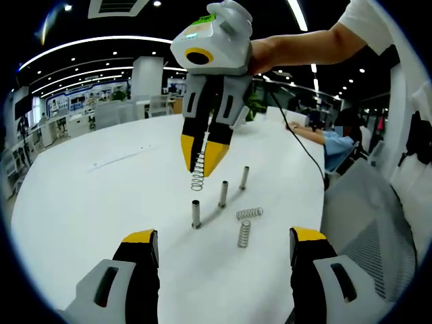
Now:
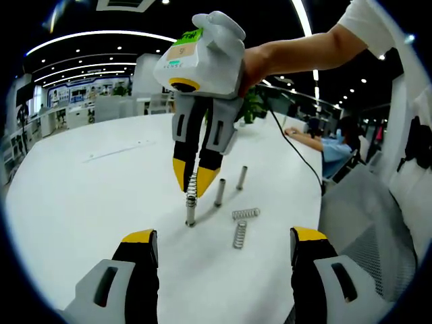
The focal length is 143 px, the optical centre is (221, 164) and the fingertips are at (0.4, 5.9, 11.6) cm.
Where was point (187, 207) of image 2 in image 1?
[193, 209]
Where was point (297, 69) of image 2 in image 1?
[300, 62]
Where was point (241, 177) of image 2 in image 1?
[244, 177]
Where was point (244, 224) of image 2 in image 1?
[248, 223]
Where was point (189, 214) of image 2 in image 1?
[195, 216]
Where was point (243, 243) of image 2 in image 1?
[248, 243]
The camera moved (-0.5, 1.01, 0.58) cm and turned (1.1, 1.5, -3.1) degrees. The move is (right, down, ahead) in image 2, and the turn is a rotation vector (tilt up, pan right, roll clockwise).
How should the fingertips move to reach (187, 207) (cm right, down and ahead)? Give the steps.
Match in image 1: (193, 209)
Lens distortion: small
Corrected for the turn = (193, 209) rotated by (-1.1, -1.5, 3.1) degrees = (186, 211)
Shift in y = 211 - 207 = 4 px, too small to triangulate
Depth: about 19.9 cm
Right of the camera: about -4.9 cm
Down from the camera: about 6.3 cm
Offset = (right, down, depth) - fingertips = (-4.9, 6.3, 19.9) - (0.4, 5.9, 11.6) = (-5.3, 0.4, 8.3) cm
Would the fingertips close on that exact spot? no
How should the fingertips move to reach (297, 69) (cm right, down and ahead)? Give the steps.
Match in image 1: (300, 62)
Lens distortion: too large to triangulate
Depth: about 16.5 cm
Right of the camera: about 11.9 cm
Down from the camera: about -14.8 cm
Offset = (right, down, depth) - fingertips = (11.9, -14.8, 16.5) - (0.4, 5.9, 11.6) = (11.5, -20.7, 4.9) cm
Would the fingertips close on that exact spot? no
